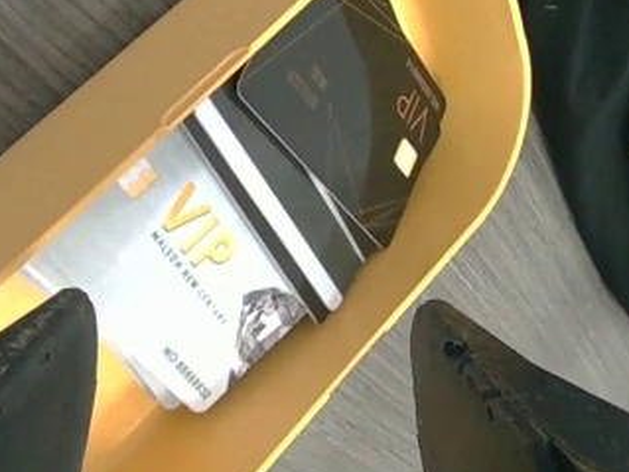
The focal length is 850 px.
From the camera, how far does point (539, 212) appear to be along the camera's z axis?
0.367 m

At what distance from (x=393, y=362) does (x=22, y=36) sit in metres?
0.194

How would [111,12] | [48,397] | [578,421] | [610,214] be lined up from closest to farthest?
[578,421] → [48,397] → [111,12] → [610,214]

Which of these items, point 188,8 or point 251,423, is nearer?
point 188,8

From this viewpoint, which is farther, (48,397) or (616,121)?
(616,121)

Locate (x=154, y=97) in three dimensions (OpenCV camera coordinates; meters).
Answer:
(-0.033, -0.028, 0.173)

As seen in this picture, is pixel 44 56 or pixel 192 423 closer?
pixel 44 56

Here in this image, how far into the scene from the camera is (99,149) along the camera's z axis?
0.550 ft

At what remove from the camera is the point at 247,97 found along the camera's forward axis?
198mm

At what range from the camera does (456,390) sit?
4.54 inches

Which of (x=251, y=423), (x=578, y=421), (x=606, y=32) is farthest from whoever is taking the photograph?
(x=606, y=32)

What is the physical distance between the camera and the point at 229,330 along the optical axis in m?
0.228

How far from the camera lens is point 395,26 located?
241 mm

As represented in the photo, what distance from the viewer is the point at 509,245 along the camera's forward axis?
1.177ft

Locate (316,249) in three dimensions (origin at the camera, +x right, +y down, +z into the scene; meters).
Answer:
(0.000, 0.004, 0.234)

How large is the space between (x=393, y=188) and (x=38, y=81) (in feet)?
0.357

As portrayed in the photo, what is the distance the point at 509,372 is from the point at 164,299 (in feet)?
0.391

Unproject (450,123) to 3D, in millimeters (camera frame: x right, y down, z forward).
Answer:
(42, -35, 270)

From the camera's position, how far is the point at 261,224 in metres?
0.217

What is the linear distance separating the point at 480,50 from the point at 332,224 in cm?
6.9

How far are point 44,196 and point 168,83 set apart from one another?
3.5cm

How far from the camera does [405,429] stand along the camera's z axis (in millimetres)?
349

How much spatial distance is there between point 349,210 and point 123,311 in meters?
0.071
